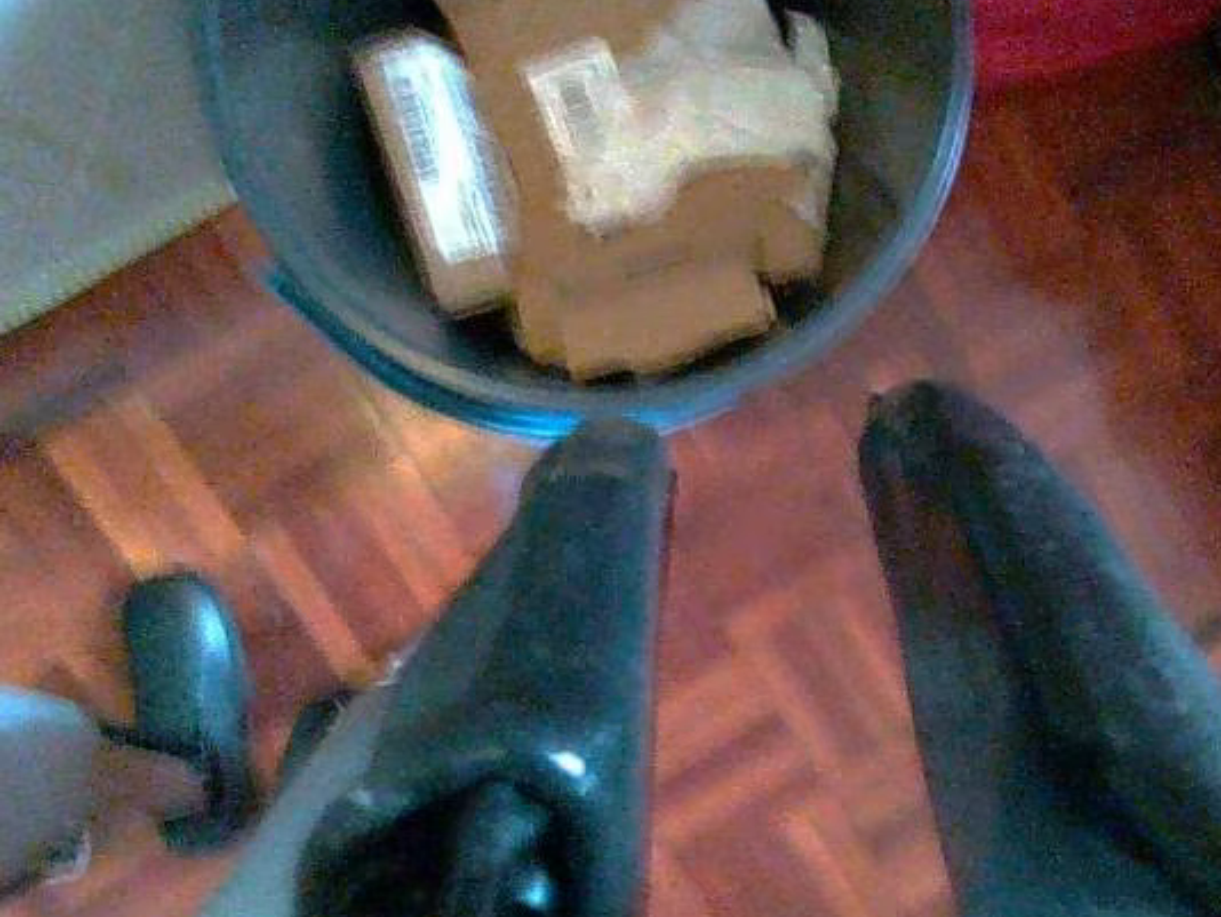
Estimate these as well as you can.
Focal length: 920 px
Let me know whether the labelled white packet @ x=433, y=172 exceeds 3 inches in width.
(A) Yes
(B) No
(B) No
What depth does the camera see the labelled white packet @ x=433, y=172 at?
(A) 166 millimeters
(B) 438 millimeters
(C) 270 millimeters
(B) 438 millimeters
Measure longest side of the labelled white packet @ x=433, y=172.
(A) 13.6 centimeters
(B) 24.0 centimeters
(A) 13.6 centimeters
